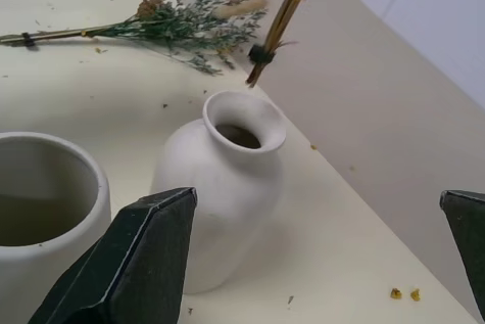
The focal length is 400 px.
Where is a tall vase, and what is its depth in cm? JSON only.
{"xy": [223, 155], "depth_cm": 21.7}
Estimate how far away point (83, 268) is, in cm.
6.4
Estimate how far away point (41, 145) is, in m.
0.163
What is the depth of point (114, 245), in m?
0.068
